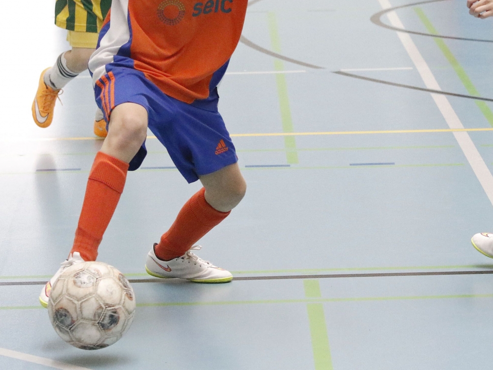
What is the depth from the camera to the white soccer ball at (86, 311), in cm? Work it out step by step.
Edge pixels: (47, 305), (135, 305)
True span parallel to the image plane ≈ 22.4 cm
Span in the image = 135 − 47 = 88 px
Focal length ≈ 1980 px
Depth = focal length × true span / span in the image = 1980 × 22.4 / 88 = 504.0 cm
